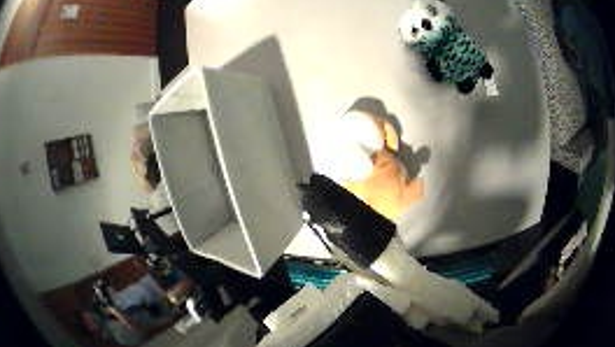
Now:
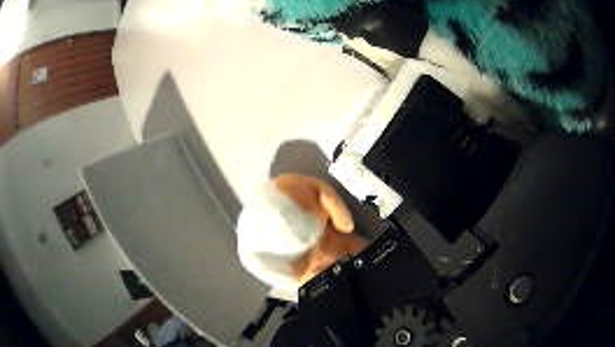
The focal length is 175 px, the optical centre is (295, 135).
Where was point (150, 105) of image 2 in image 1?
[235, 56]
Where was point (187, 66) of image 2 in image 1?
[297, 36]
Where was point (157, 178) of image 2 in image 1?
[252, 102]
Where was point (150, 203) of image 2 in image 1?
[245, 117]
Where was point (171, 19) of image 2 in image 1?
[288, 1]
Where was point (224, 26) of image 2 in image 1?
[339, 22]
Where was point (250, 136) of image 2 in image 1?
[337, 90]
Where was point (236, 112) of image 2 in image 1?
[332, 74]
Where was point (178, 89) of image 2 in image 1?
[280, 49]
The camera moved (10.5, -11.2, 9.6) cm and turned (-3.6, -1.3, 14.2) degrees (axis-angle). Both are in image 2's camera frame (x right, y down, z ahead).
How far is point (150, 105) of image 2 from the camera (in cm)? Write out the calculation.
In image 1: (235, 56)
Lens distortion: too large to triangulate
Depth ~ 27.9 cm
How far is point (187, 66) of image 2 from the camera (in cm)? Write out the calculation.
In image 1: (297, 36)
Lens distortion: too large to triangulate
Depth ~ 20.1 cm
